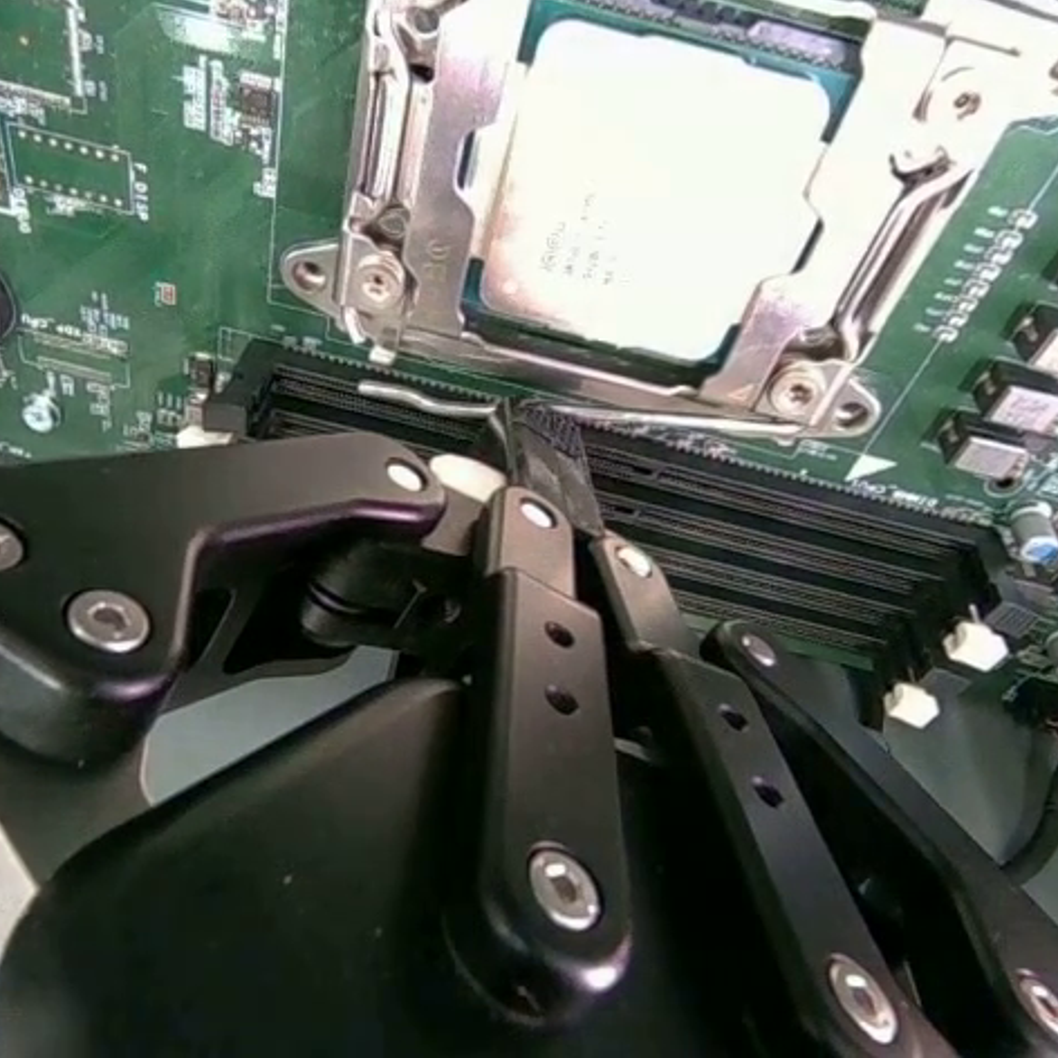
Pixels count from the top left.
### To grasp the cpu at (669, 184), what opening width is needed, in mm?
44 mm

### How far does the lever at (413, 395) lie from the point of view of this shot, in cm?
15.6 cm

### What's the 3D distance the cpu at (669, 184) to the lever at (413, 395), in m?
0.056 m

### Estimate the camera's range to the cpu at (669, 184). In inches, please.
4.8 in

